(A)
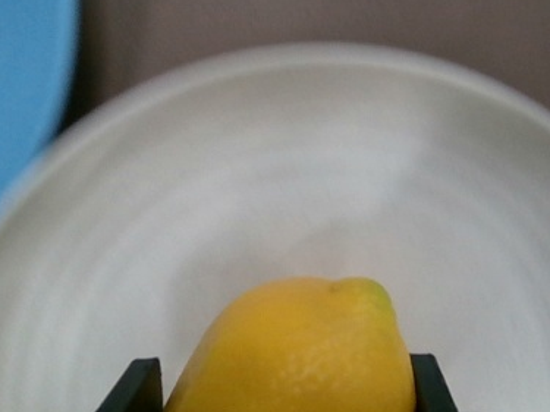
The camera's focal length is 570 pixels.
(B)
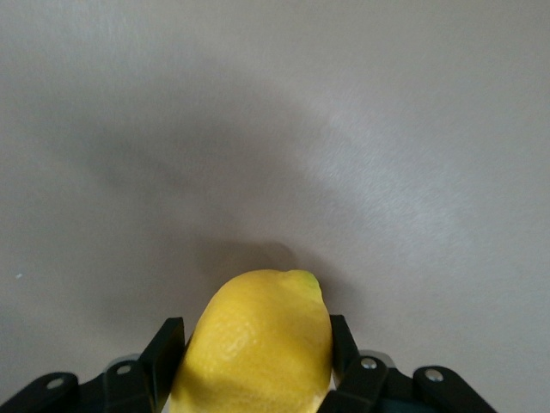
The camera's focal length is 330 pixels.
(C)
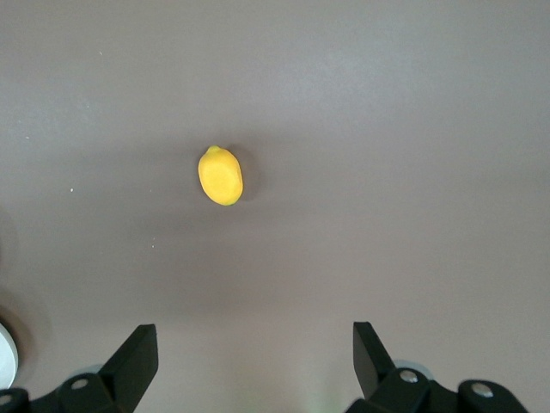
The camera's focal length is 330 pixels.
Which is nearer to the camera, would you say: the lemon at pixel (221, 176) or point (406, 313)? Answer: lemon at pixel (221, 176)
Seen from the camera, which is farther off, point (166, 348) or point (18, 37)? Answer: point (166, 348)
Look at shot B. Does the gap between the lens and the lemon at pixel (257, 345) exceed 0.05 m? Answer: Yep.
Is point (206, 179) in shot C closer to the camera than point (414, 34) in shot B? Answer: Nope.
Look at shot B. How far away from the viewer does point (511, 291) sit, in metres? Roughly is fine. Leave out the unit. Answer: 0.17
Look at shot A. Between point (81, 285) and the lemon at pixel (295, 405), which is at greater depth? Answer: point (81, 285)
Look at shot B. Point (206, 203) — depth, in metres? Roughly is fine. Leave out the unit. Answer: 0.17
